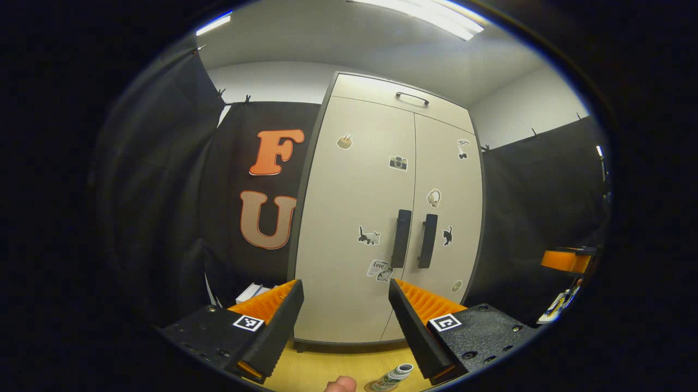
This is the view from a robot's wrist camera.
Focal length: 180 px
What distance separates point [419, 78] from the camera in cm? Digits only.
113.9
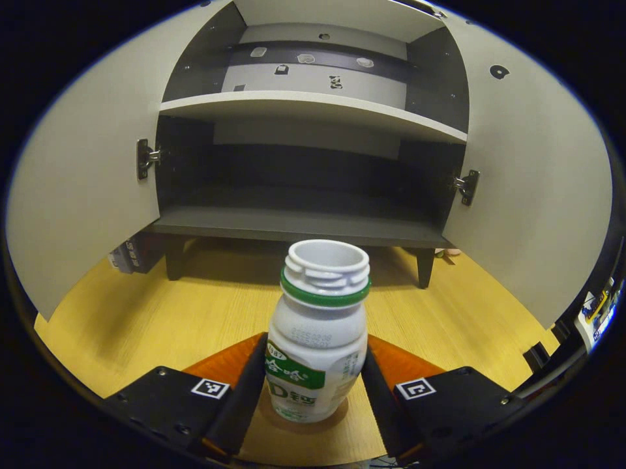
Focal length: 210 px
What distance separates the wooden table at [161, 318] from the camera in cm? Digits only.
21.5
